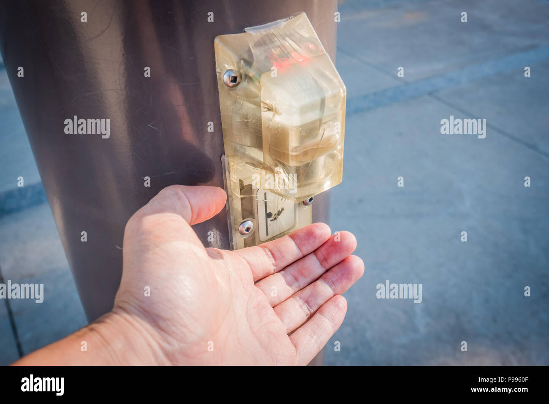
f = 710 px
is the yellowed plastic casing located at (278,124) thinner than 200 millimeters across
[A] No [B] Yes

[B] Yes

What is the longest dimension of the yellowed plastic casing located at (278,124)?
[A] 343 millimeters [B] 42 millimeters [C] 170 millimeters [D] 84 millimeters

[C] 170 millimeters

